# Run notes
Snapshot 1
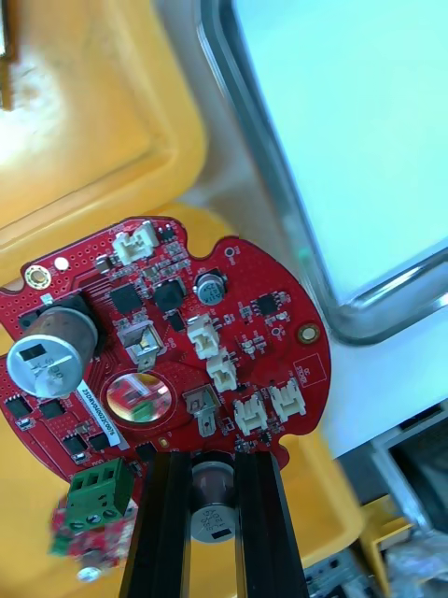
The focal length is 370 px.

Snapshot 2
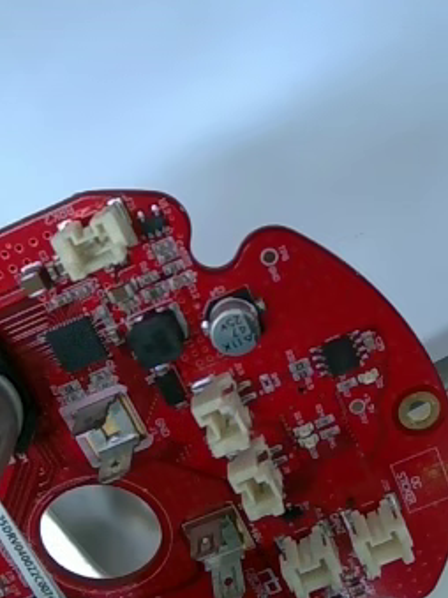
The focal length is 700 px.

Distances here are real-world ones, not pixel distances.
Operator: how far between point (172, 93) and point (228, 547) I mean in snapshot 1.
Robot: I get 13.8in.
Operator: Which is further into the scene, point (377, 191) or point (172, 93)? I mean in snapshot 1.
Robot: I'd go with point (377, 191).
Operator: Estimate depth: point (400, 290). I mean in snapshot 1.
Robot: I'd say 10.9in.
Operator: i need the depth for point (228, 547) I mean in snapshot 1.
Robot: 12.5in or so.
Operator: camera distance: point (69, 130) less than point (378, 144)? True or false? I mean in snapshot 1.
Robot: True
